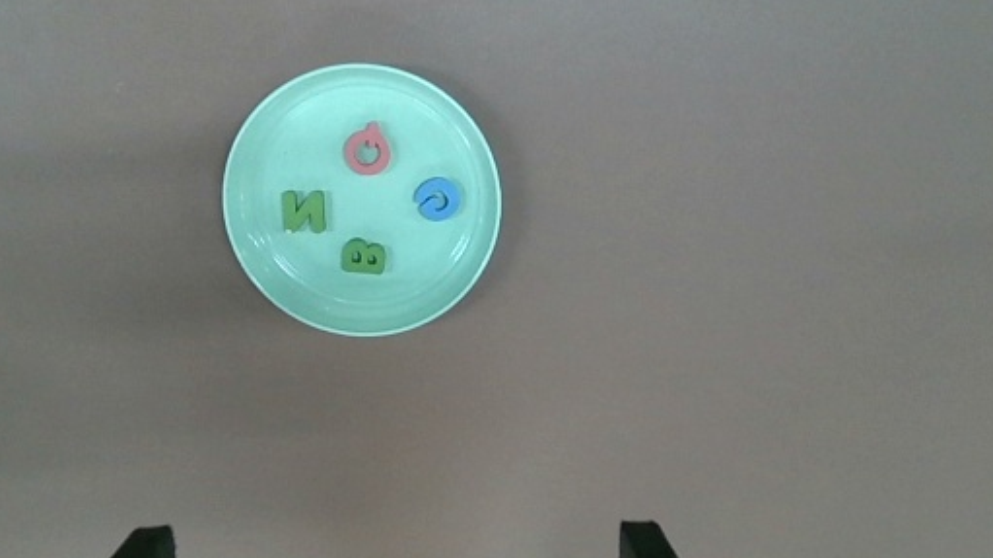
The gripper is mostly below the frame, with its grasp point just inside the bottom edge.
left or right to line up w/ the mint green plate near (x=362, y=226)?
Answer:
left
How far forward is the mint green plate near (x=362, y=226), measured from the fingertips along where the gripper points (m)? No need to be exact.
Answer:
0.41
